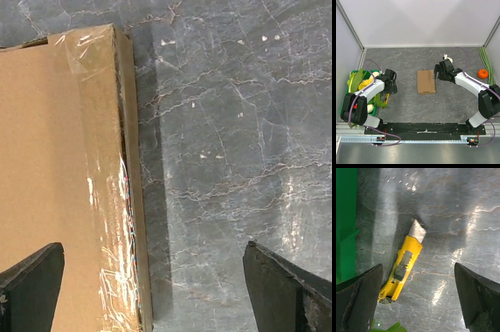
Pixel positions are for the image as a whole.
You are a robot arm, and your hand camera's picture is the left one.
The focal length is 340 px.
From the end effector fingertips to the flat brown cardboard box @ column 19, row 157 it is 12.0 centimeters.
